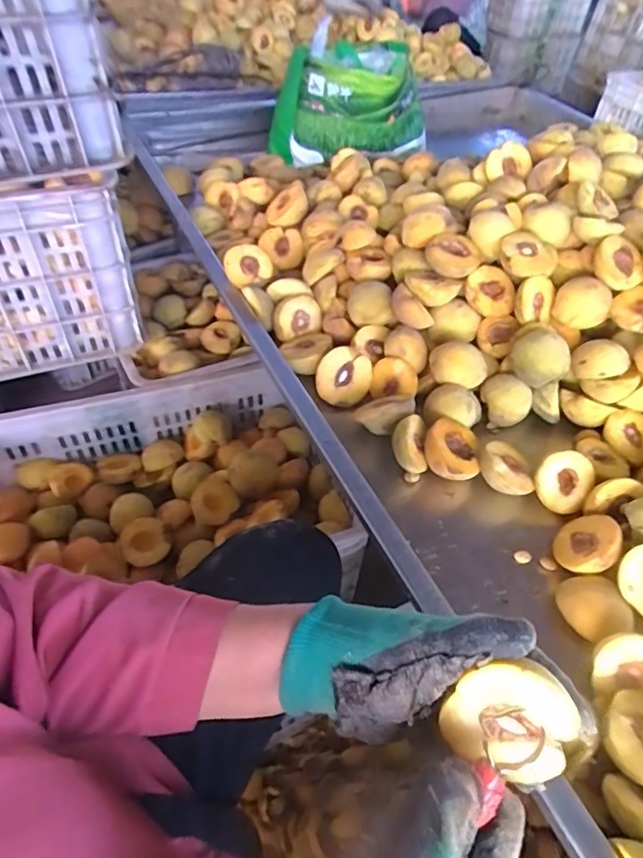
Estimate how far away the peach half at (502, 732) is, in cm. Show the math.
Edge pixels: (443, 700), (566, 766)
True span ≈ 7.6 cm
Span in the image = sqrt((566 - 443)^2 + (766 - 700)^2) = 140 px
Focal length ≈ 540 px
Depth = focal length * true span / span in the image = 540 * 7.6 / 140 = 29.3 cm
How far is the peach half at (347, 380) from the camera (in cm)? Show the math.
Edge pixels: (343, 346), (343, 407)
True span ≈ 7.7 cm
Span in the image = 407 - 346 = 61 px
Depth = focal length * true span / span in the image = 540 * 7.7 / 61 = 68.2 cm
